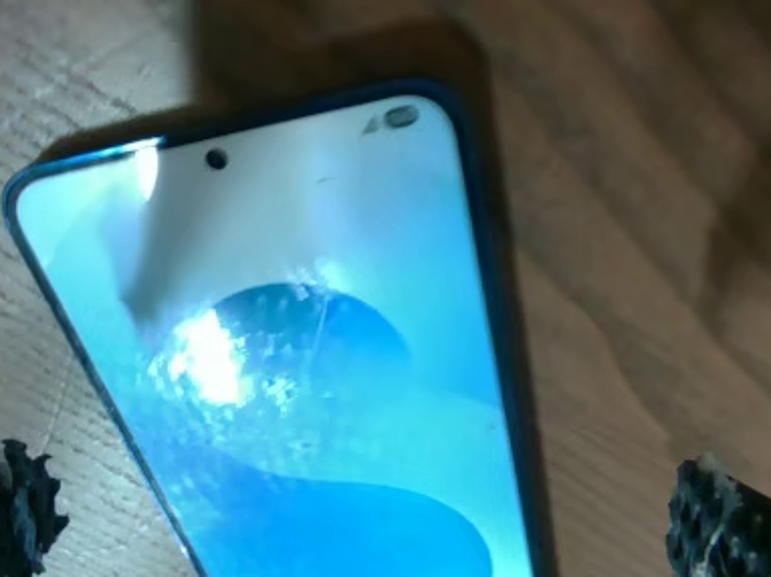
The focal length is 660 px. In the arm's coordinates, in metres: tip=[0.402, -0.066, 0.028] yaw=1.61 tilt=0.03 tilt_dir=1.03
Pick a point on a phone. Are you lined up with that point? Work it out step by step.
Phone: pixel (255, 253)
Where the gripper would land: (358, 393)
Offset right in the picture ≈ -0.017 m
Offset up in the picture ≈ 0.029 m
Picture right, in the arm's axes = (cos(yaw), sin(yaw)) = (cos(1.61), sin(1.61)) = (-0.039, 0.999)
Picture up, in the arm's axes = (-sin(yaw), cos(yaw)) = (-0.999, -0.039)
Move = offset right × picture right + offset up × picture up = -0.017 × (-0.039, 0.999) + 0.029 × (-0.999, -0.039) = (-0.028, -0.018) m
New position = tip + move = (0.402, -0.066) + (-0.028, -0.018) = (0.374, -0.084) m
Distance to move = √((-0.028)² + (-0.018)²) = 0.033 m
Lined up (within 0.02 m)? 0.033 ≥ 0.02, so no
